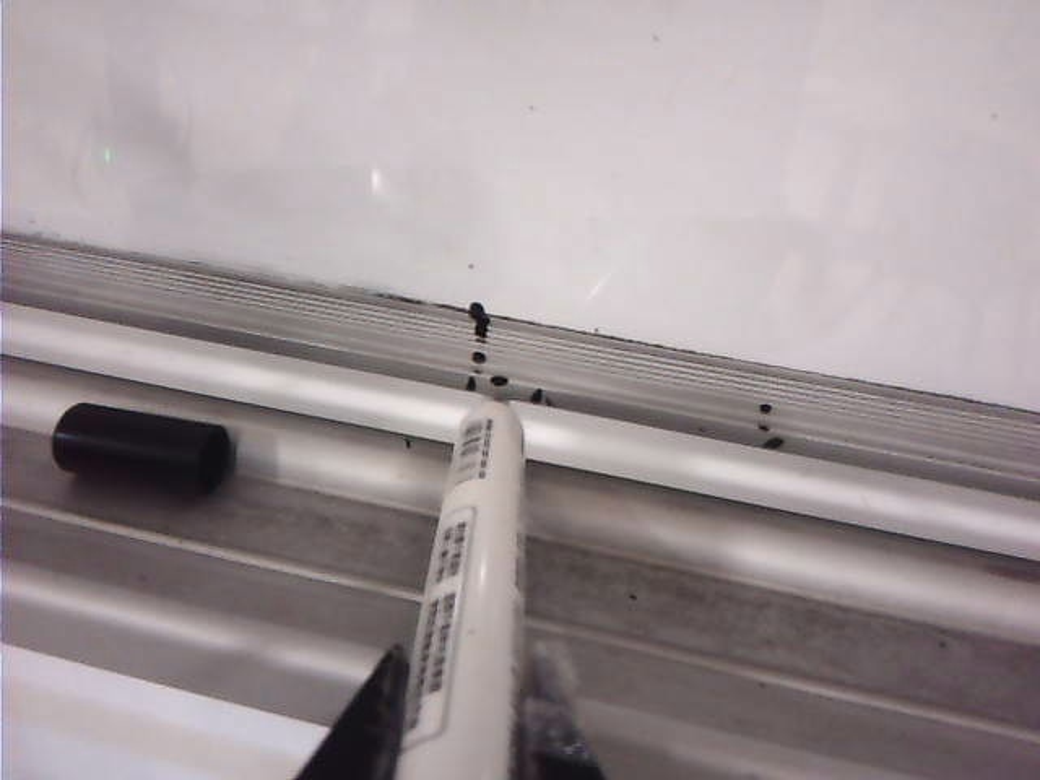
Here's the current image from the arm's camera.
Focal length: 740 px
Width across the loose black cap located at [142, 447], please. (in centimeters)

Around 1.5 cm.

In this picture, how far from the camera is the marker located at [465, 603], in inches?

Around 4.1 in.

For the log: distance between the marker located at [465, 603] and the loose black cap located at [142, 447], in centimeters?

Around 9.0 cm.

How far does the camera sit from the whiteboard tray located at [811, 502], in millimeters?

Around 161 mm.

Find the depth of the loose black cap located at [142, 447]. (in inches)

Around 6.1 in.

